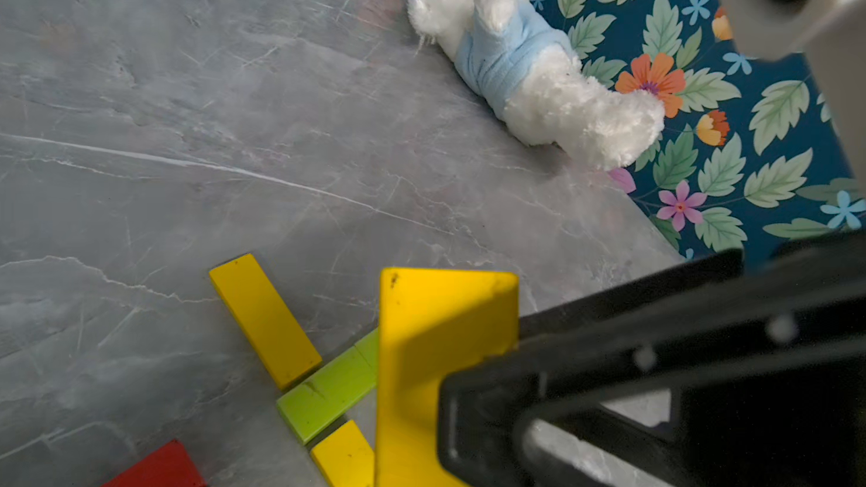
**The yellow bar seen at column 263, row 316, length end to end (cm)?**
9 centimeters

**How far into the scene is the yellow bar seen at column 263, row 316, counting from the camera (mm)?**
262 millimeters

